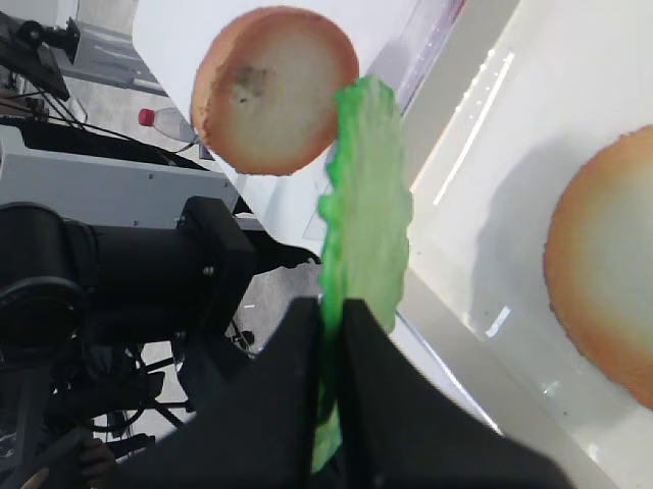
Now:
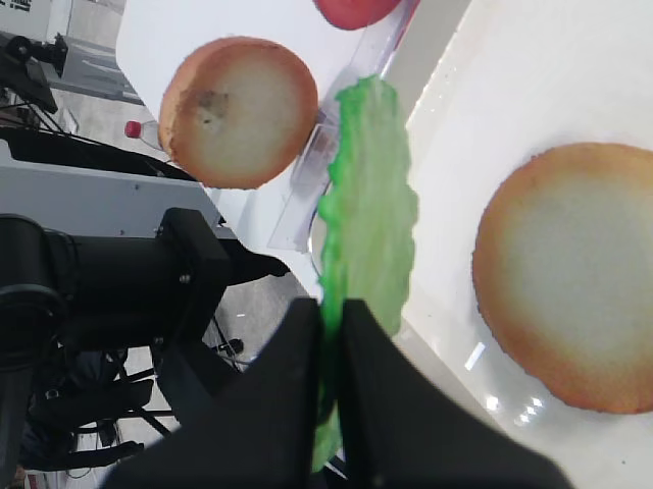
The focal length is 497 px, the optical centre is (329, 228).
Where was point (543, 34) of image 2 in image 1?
[627, 0]
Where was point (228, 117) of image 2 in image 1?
[265, 96]
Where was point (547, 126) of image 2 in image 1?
[632, 104]
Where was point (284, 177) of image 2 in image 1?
[318, 163]
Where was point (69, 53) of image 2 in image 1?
[81, 38]
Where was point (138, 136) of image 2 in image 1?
[151, 124]
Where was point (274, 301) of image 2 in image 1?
[284, 294]
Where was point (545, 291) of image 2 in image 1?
[635, 289]
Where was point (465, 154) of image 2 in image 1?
[531, 135]
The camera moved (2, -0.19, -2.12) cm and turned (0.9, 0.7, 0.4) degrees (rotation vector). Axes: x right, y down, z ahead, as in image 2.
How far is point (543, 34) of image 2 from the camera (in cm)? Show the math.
In image 1: (627, 0)
Lens distortion: small
Without the rotation = (627, 0) rotated by (-0.9, -0.7, -0.4) degrees = (615, 9)
Parallax in x = 615 - 543 = 72 px
Pixels from centre = 615 - 329 = 286 px
Depth = (focal length × move right - pixels from centre × move ahead) / parallax = (497 × 2 - 286 × (-2.12)) / 72 = (994 - (-606.32)) / 72 = 1600.32 / 72 = 22.2 cm
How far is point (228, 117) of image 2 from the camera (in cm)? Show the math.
In image 1: (265, 96)
Lens distortion: small
Without the rotation = (265, 96) rotated by (-0.9, -0.7, -0.4) degrees = (258, 105)
Parallax in x = 258 - 228 = 30 px
Pixels from centre = 258 - 329 = -71 px
Depth = (focal length × move right - pixels from centre × move ahead) / parallax = (497 × 2 - (-71) × (-2.12)) / 30 = (994 - 150.52) / 30 = 843.48 / 30 = 28.1 cm
